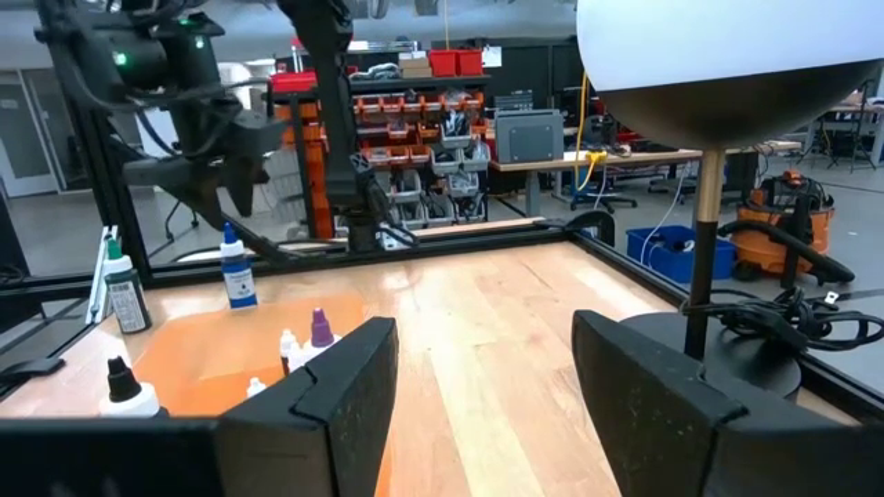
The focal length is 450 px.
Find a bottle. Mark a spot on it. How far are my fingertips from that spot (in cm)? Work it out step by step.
Where the fingertips would meet: pixel (487, 326), depth ≈ 10.9 cm
Bottle: pixel (120, 276), depth ≈ 53.8 cm
Forward = object depth - fingertip depth = 53.8 - 10.9 = 42.9 cm
Right of the fingertips ≈ -40.3 cm
Down from the fingertips ≈ 1.4 cm
Distance = √(forward² + right² + down²) = √(42.9² + (-40.3)² + 1.4²) = 58.9 cm
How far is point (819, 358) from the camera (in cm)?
40.9
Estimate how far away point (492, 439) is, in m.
0.340
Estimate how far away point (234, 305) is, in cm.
59.6
